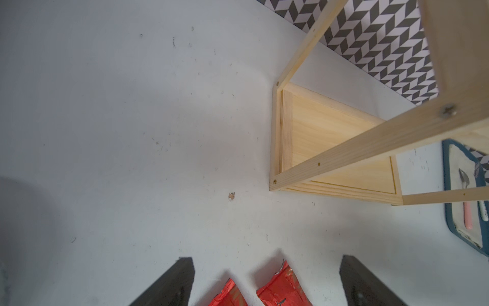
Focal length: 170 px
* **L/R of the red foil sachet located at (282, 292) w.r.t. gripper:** Right.
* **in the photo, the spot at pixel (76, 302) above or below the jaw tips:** Below.
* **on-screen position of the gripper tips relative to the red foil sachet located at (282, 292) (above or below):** Above.
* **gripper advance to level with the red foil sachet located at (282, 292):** 65 millimeters.
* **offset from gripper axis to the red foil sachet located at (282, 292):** Right by 30 millimeters, down by 149 millimeters.
